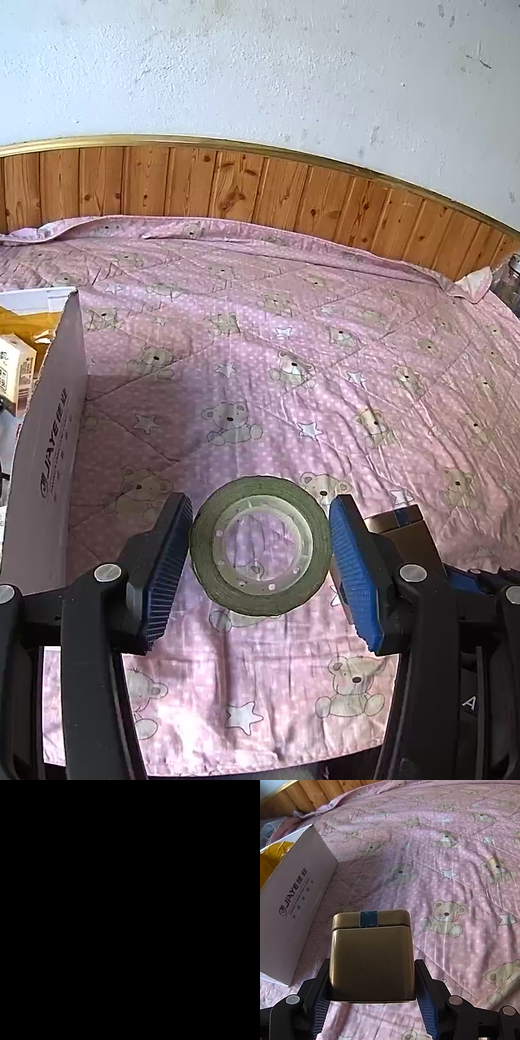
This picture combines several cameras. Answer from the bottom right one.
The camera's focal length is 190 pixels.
Find the true width of the gold tin at <372, 956>. Report lengths in mm.

45 millimetres

For the box at <295, 913> and the gold tin at <372, 956>, whose distance to the camera is larger?

the box

Estimate the real-world distance between the box at <295, 913> and the gold tin at <372, 956>. Report lengths in mm.

253 millimetres

